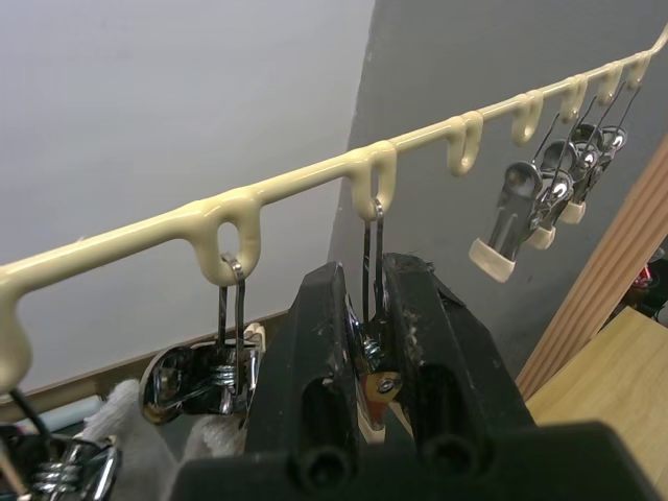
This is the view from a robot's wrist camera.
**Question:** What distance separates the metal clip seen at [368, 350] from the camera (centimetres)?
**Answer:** Looks like 9.8 centimetres.

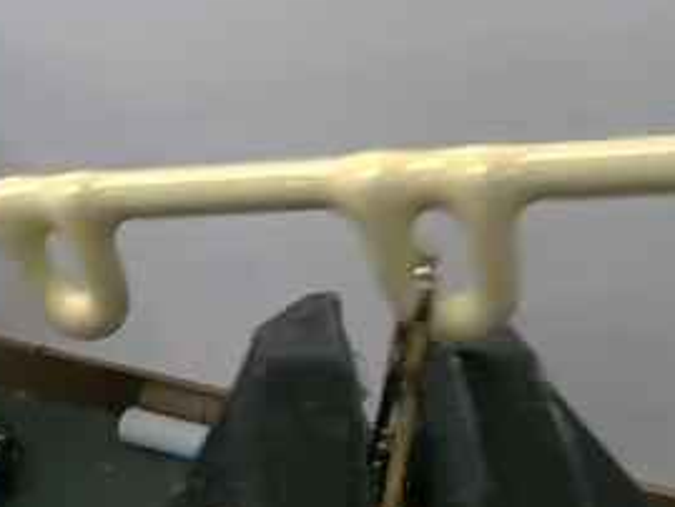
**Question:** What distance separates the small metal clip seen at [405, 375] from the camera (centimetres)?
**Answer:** Looks like 8.8 centimetres.

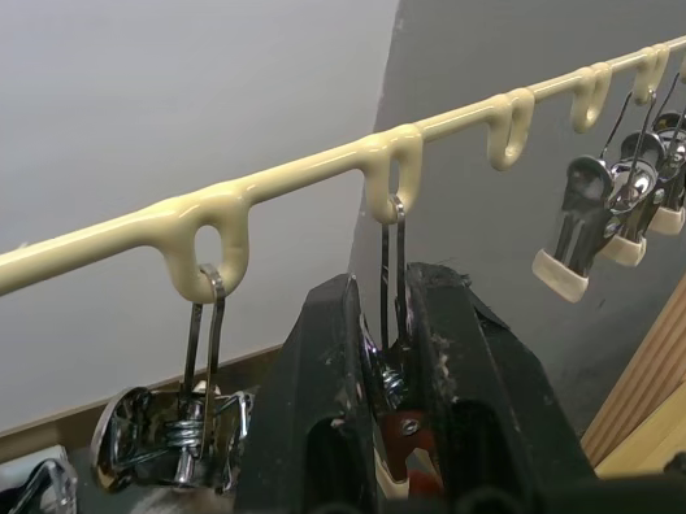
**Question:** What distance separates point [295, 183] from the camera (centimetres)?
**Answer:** Looks like 9.3 centimetres.

